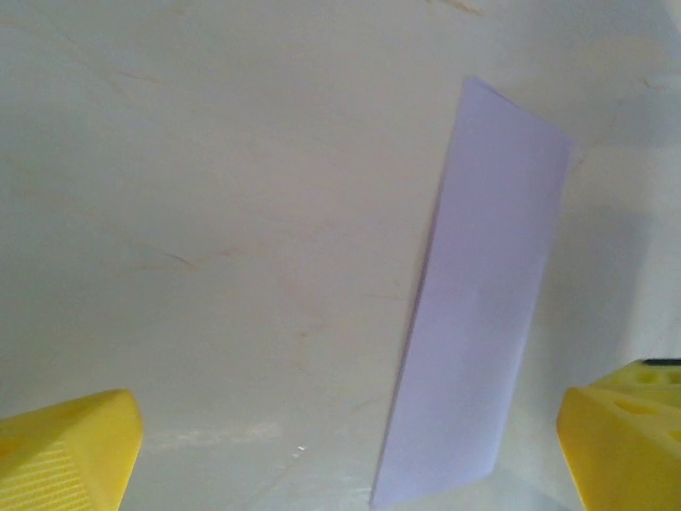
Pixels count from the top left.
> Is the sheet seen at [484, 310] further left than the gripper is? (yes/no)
no
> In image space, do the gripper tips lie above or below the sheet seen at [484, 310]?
The gripper tips appear below the sheet seen at [484, 310] in the picture.
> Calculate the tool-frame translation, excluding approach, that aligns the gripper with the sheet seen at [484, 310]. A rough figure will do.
You'd move 0.07 metres right and 0.05 metres down.
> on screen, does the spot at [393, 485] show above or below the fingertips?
In the 2D image, the spot at [393, 485] is below the fingertips.
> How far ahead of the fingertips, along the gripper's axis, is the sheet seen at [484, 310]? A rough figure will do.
Estimated 0.11 metres.
